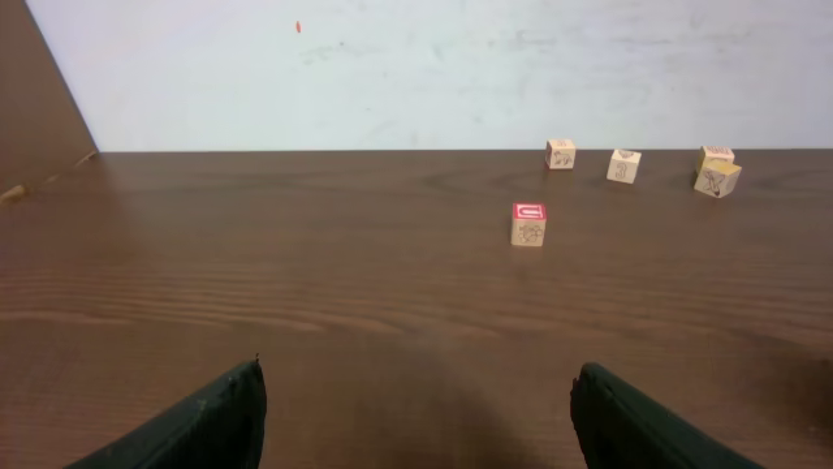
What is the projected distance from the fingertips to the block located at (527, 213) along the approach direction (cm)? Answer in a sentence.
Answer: Measured along the approach axis, the fingertips are short of the block located at (527, 213) by 29.4 centimetres.
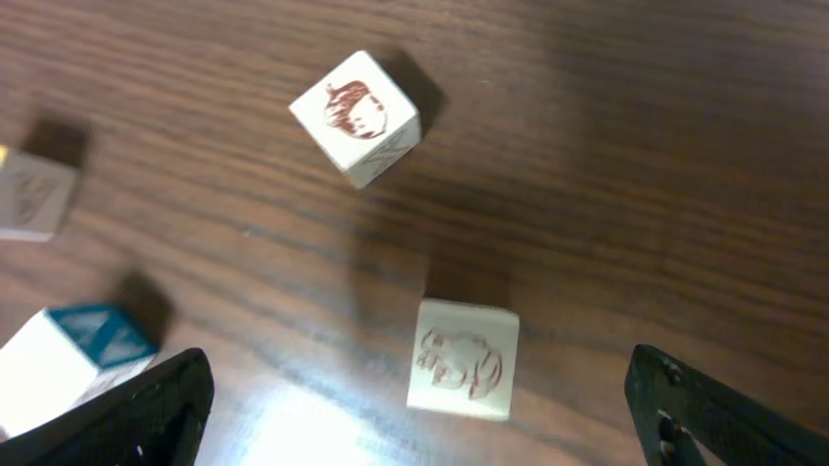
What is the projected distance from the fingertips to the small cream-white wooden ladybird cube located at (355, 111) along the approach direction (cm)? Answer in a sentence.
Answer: Measured along the approach axis, the fingertips are short of the small cream-white wooden ladybird cube located at (355, 111) by 6.6 centimetres.
